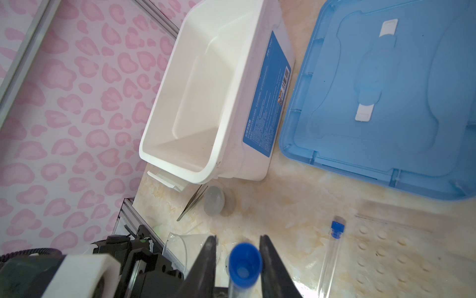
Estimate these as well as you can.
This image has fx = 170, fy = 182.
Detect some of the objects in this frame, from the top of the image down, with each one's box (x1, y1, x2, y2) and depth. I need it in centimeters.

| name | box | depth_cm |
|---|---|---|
| blue plastic lid | [279, 0, 476, 200] | 25.1 |
| white plastic bin | [139, 0, 295, 184] | 45.4 |
| small gray cap | [203, 186, 225, 216] | 39.0 |
| blue plastic lid | [331, 221, 345, 239] | 23.7 |
| blue plastic lid | [229, 243, 263, 289] | 8.0 |

